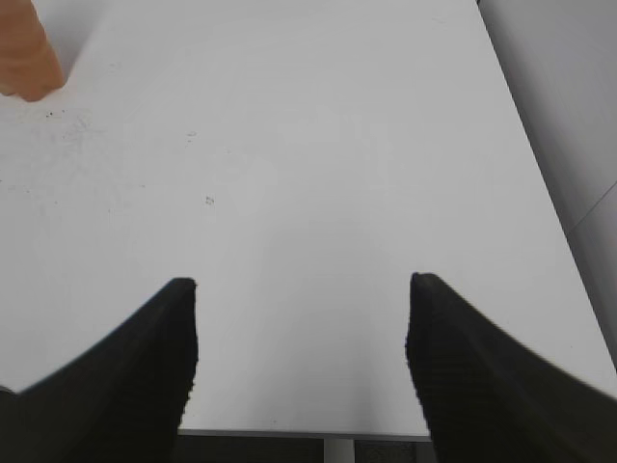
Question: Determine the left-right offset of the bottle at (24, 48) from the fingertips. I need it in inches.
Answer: 9.7 inches to the left, more or less.

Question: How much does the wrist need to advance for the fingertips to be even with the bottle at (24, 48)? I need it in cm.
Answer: 36.1 centimeters ahead.

